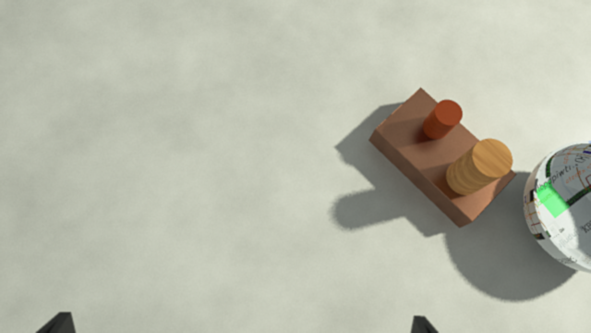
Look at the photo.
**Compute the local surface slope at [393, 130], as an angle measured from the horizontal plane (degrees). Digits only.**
0

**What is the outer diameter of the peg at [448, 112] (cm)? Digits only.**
2

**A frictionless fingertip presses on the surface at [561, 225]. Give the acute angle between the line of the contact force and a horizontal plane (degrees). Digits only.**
90

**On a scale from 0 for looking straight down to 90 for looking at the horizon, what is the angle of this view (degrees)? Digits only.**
18

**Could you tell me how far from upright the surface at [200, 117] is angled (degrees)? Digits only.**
90

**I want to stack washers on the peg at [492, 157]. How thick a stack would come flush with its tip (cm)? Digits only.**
4

